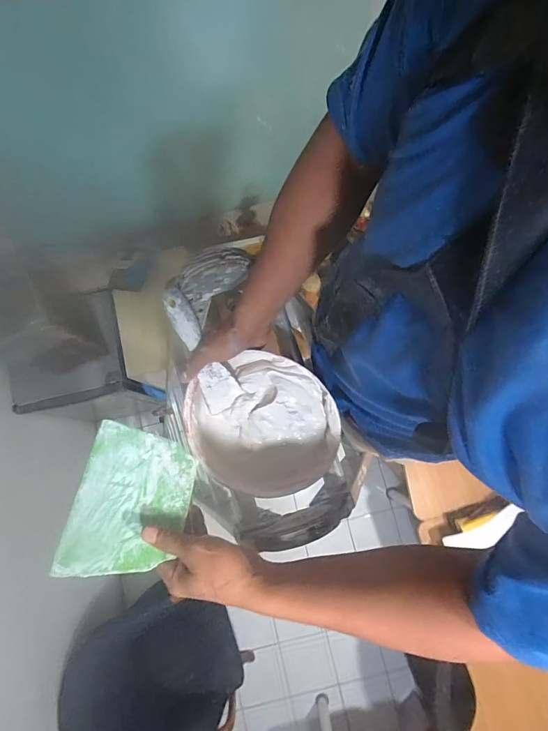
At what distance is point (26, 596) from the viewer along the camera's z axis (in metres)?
2.130

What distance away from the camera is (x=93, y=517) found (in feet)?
1.425

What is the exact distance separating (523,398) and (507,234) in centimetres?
9.2

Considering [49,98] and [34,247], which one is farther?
[34,247]

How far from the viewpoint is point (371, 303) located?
350 millimetres

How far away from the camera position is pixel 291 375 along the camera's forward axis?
56.1 centimetres

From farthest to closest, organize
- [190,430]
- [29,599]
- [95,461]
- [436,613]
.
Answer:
[29,599]
[190,430]
[95,461]
[436,613]

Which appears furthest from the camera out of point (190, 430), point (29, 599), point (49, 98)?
point (29, 599)

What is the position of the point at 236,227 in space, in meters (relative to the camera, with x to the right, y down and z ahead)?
(-0.181, -0.657, 1.885)

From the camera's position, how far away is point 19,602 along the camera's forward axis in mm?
2114

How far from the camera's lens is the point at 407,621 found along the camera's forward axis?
344mm

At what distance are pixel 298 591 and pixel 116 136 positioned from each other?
66.44 inches

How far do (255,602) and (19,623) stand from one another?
8.048ft

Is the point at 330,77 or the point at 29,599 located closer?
the point at 330,77

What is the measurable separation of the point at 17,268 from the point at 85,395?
0.602 m

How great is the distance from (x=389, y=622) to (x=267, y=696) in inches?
99.85

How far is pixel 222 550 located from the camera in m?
0.402

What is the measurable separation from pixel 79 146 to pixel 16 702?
2663 millimetres

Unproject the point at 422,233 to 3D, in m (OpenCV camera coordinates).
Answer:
(0.100, -0.089, 0.266)

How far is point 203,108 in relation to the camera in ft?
5.150

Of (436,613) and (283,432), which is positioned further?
(283,432)

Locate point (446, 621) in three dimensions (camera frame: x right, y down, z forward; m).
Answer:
(0.146, 0.216, 0.334)

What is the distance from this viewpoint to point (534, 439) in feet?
0.766
